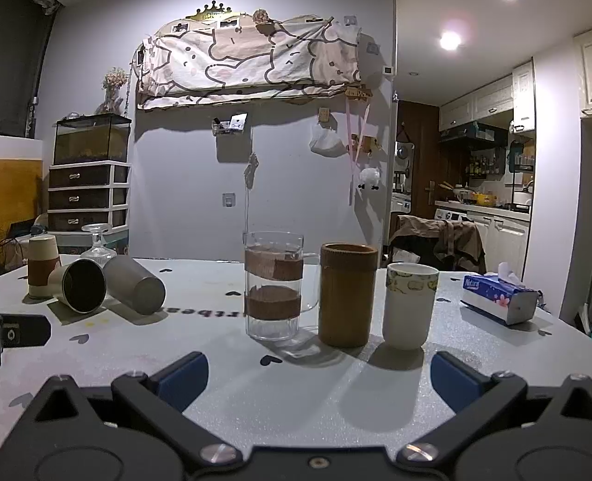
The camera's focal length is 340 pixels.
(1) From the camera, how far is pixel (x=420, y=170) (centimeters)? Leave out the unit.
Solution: 339.8
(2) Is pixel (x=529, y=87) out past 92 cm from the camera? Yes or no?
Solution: yes
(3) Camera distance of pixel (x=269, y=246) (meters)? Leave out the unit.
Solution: 0.404
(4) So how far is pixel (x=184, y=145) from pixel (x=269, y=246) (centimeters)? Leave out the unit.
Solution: 112.8
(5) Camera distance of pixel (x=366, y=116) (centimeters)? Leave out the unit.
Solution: 132.1
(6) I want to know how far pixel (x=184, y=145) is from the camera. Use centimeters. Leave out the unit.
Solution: 136.0
